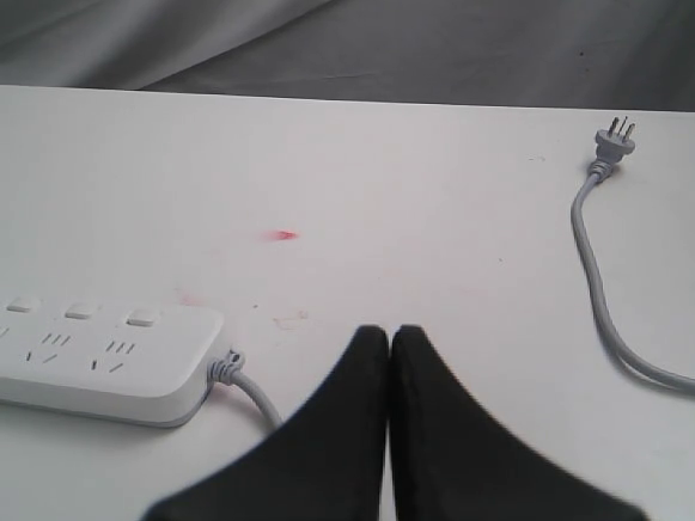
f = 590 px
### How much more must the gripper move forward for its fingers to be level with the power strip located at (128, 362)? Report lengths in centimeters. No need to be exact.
18

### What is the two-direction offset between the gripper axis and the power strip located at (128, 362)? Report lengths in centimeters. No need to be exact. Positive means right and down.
-14, 10

